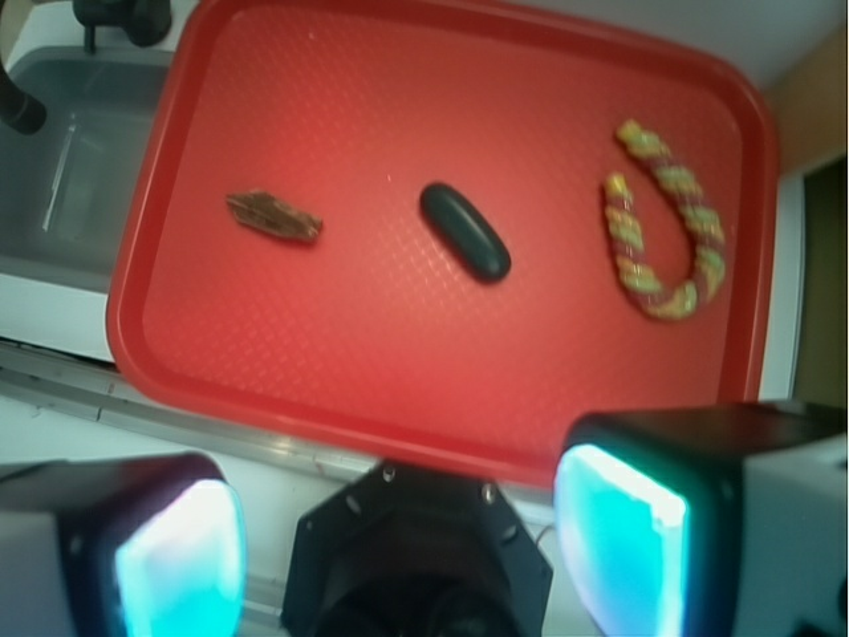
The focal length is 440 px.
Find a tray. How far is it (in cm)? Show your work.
Location: (358, 339)
Edges: (142, 167), (766, 297)
Size in pixels = sqrt((766 - 142)^2 + (297 - 167)^2) = 637 px
True size ≈ 41.2 cm
Distance from the camera = focal length * true size / size in pixels = 440 * 41.2 / 637 = 28.5 cm
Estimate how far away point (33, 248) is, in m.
0.29
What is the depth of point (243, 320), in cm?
27.8
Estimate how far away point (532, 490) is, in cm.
27.1
